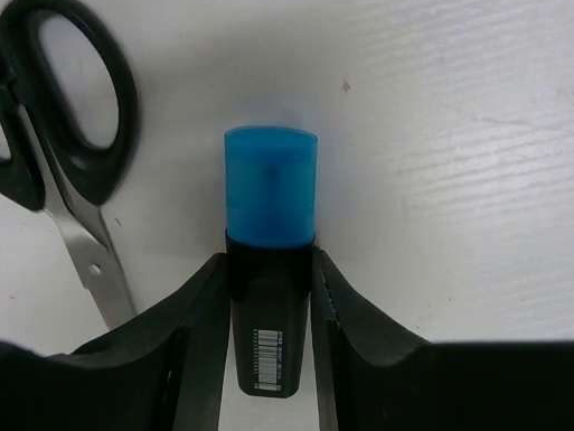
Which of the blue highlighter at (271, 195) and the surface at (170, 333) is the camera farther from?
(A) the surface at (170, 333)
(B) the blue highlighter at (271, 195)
B
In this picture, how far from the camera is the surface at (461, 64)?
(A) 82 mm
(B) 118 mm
B
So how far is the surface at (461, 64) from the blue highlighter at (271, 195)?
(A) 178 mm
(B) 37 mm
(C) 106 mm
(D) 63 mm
D
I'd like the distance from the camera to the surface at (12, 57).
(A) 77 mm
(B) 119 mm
B
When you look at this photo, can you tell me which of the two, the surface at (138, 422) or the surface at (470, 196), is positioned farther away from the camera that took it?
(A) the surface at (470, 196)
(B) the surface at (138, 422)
A
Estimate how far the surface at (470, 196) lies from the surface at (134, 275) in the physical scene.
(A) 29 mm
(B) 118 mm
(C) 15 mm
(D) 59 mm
B
